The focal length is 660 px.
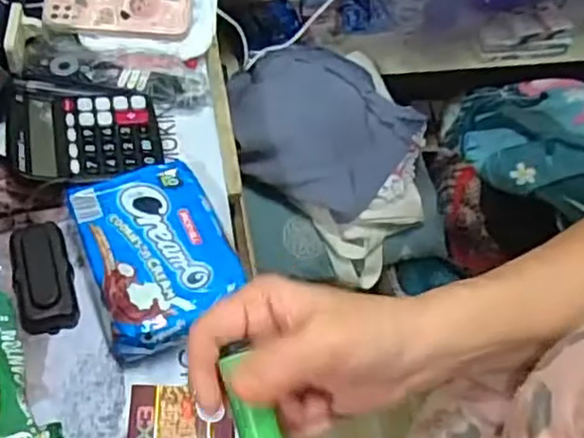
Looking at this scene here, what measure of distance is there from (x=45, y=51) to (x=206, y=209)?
0.971 feet

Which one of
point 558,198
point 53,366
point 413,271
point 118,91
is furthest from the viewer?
point 413,271

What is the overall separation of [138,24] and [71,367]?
0.405 metres

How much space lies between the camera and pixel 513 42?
1272 mm

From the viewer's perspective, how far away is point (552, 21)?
4.184ft

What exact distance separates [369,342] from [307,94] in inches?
29.94

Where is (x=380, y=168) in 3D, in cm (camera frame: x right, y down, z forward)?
(12.3, -7.4, 103.2)

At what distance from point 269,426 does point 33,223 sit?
40.4 centimetres

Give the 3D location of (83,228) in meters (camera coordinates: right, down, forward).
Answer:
(-0.185, 0.009, 0.562)

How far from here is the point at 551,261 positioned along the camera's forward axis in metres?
0.368

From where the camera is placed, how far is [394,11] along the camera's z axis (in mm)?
1277

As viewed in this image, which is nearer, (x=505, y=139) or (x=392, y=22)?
(x=505, y=139)

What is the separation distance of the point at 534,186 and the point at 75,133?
63.5 cm

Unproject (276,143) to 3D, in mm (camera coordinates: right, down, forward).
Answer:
(-28, -107, 967)

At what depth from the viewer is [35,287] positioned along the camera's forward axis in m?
0.539

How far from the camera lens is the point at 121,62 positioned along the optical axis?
71.9cm

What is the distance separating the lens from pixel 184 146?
2.287 feet

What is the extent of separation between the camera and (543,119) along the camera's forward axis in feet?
3.295

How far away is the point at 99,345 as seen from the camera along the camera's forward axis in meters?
0.544

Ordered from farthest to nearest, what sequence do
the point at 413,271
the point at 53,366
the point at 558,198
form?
the point at 413,271 > the point at 558,198 > the point at 53,366

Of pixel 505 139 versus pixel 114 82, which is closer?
pixel 114 82

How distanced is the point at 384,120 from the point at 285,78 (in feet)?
0.533

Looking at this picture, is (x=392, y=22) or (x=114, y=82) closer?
(x=114, y=82)
